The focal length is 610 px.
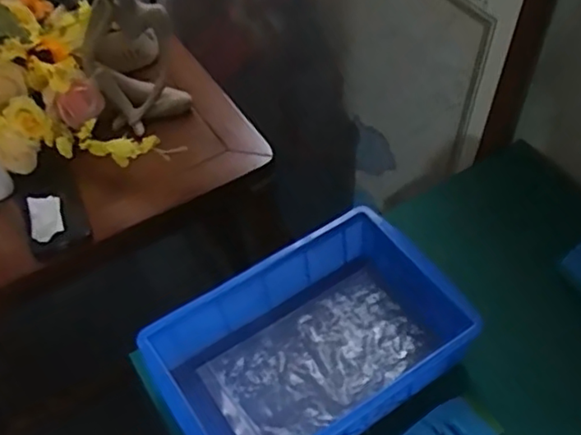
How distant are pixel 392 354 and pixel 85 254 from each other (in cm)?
43.7

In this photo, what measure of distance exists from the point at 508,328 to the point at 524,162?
24.5cm

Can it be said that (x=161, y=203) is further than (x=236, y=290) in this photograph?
Yes

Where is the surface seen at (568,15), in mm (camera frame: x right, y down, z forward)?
(334, -242, 726)

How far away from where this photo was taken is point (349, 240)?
70.9 cm

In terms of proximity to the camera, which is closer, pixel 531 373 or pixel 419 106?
pixel 531 373

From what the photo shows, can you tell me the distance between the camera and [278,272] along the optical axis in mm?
669

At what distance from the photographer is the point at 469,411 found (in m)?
0.583

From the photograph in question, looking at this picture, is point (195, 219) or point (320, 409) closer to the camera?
point (320, 409)

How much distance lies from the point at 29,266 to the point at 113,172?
17.3 centimetres

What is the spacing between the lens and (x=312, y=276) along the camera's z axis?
71.2 cm

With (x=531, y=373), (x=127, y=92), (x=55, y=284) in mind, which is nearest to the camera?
(x=531, y=373)

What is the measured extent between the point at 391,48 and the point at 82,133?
1.623 feet

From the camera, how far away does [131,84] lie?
3.172ft

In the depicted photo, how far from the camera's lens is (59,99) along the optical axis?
90.5 centimetres

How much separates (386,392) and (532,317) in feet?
0.839

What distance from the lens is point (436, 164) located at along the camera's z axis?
1.003 metres

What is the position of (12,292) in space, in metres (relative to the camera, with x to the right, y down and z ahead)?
(-0.360, 0.101, 0.827)

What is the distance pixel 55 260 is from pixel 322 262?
358mm

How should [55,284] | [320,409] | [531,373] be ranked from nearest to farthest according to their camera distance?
1. [320,409]
2. [531,373]
3. [55,284]

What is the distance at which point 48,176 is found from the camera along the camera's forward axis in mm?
932

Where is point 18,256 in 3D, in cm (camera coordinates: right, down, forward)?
(-34.8, 5.3, 82.0)

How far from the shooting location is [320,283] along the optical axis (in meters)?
0.718
